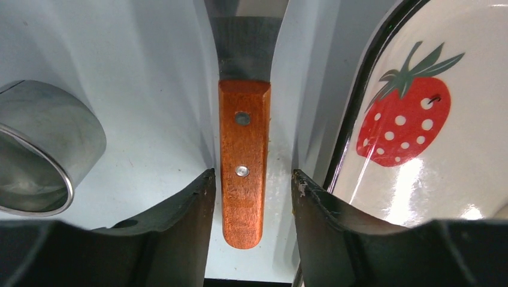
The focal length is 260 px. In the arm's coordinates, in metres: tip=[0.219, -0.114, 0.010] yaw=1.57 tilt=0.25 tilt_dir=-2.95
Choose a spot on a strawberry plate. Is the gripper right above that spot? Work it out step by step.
Strawberry plate: at (419, 170)
Where the gripper would land: (253, 176)
Error right in the picture ≈ 0.091 m
Error up in the picture ≈ 0.009 m
Picture right, in the arm's axes = (cos(yaw), sin(yaw)) = (cos(1.57), sin(1.57)) = (0.001, 1.000)
Picture up, in the arm's axes = (-sin(yaw), cos(yaw)) = (-1.000, 0.001)
Move = error right * picture right + error up * picture up = 0.091 * (0.001, 1.000) + 0.009 * (-1.000, 0.001) = (-0.009, 0.091) m
Target = tip + move = (0.219, -0.114) + (-0.009, 0.091) = (0.210, -0.023) m
Distance to move = sqrt((-0.009)^2 + 0.091^2) = 0.091 m
Lined up (within 0.02 m)? 0.091 >= 0.02, so no
